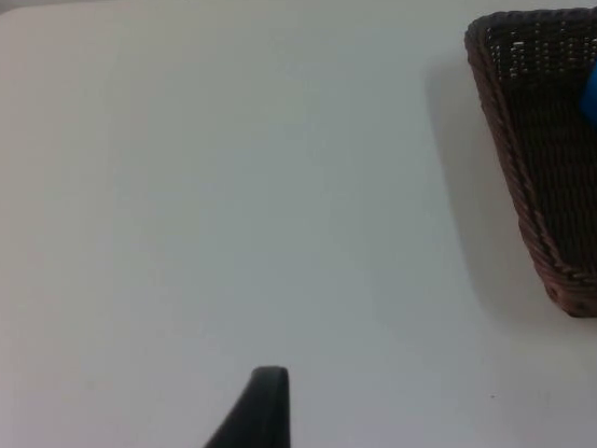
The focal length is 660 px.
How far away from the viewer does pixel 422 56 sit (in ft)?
2.124

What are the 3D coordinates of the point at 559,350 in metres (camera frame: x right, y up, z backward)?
(0.173, -0.084, -0.437)

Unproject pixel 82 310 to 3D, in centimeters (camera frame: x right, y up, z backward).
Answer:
(-15.4, -6.2, -47.4)

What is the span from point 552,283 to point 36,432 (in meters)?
0.334

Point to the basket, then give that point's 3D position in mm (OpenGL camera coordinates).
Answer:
(500, 141), at (146, 60, -479)

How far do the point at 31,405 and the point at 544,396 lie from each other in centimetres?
32.7

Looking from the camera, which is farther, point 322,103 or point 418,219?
point 322,103

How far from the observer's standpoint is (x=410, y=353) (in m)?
0.441

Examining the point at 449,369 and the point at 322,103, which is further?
the point at 322,103

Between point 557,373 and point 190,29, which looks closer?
point 557,373

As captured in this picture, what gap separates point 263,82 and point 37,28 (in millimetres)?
261

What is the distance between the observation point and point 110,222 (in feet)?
1.727

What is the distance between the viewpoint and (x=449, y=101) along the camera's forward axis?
0.603 meters

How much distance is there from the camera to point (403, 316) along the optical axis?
0.459 metres

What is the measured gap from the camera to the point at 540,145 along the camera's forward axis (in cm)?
54.9

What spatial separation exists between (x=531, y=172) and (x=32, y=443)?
410 mm

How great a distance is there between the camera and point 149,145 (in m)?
0.582

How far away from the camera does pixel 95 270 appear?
0.497m
